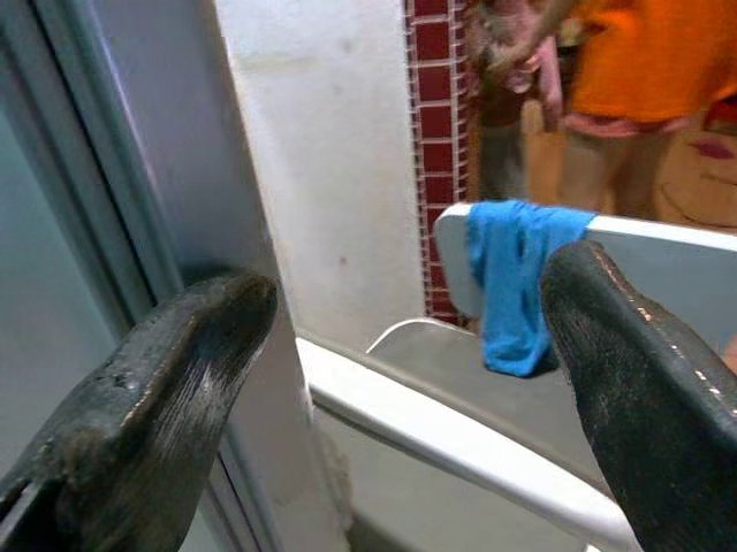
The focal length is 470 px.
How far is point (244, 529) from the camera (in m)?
0.14
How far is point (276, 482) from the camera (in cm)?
13.8
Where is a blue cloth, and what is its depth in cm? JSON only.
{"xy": [518, 282], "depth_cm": 58.4}
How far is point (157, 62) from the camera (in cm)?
8.3
